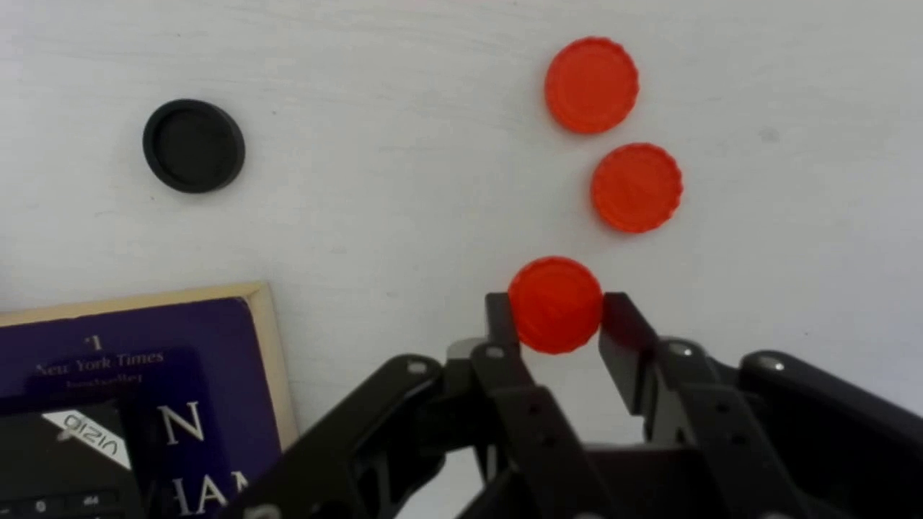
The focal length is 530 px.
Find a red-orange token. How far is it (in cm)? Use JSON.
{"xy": [591, 80], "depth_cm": 18.2}
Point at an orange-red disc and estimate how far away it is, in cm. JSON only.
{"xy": [636, 189], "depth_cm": 18.9}
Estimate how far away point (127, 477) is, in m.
0.151
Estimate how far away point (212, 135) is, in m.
0.181
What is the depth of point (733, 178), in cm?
19.3
